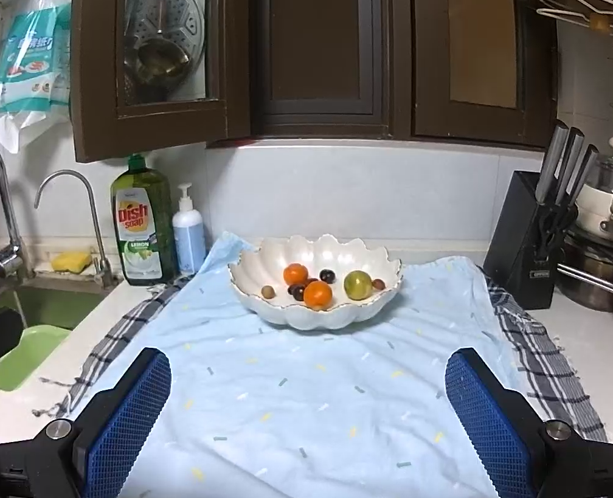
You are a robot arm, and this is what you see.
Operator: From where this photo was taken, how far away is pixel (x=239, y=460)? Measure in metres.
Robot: 0.328m.
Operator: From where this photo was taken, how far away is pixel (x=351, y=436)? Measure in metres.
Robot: 0.357m.
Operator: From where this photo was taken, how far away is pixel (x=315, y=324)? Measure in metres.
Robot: 0.515m.
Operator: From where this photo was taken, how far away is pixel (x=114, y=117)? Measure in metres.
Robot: 0.478m.
